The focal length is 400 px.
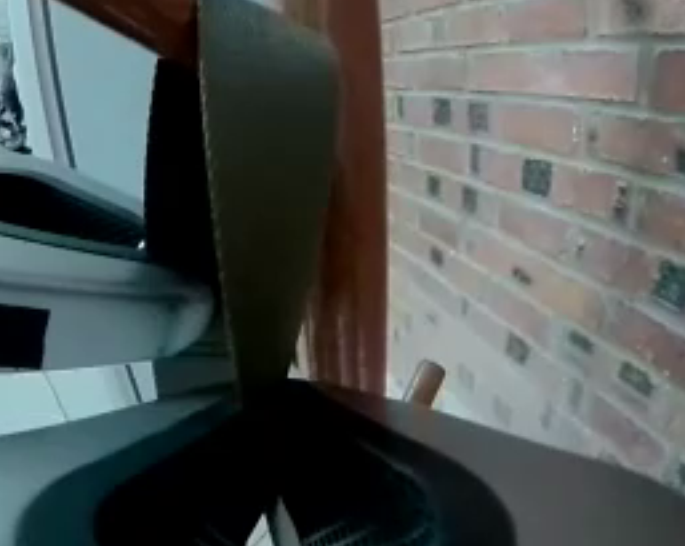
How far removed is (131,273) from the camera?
0.093m

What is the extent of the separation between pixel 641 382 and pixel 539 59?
13.73 inches

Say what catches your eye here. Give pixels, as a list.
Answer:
- strap (259, 193)

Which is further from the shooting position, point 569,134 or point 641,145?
point 569,134

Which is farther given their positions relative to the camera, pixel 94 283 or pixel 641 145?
pixel 641 145

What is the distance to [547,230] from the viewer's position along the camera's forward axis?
0.445 m

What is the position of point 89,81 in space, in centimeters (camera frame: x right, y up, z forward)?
(-39.1, 28.9, 49.9)

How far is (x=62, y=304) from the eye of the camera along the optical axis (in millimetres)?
79

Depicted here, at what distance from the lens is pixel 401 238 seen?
30.29 inches

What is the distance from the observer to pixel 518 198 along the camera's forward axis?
1.553 ft

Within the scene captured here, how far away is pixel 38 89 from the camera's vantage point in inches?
18.52

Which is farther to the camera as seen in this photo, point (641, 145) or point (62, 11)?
point (62, 11)

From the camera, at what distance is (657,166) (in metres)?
0.304

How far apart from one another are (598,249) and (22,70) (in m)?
0.803

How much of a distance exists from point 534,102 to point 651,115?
0.136 metres

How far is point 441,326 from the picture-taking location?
2.356 feet

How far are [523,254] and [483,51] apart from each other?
0.255m

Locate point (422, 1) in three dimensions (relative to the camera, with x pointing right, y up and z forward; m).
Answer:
(0.128, 0.389, 0.502)
